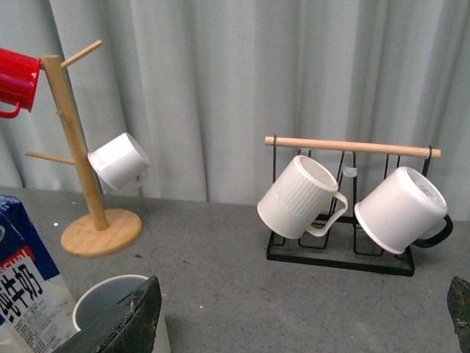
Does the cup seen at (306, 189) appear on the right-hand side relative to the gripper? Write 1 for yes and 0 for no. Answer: 1
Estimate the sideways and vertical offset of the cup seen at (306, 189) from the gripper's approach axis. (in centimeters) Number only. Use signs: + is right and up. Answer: 4.1, -14.2
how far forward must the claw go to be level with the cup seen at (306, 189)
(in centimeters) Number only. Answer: 33.7
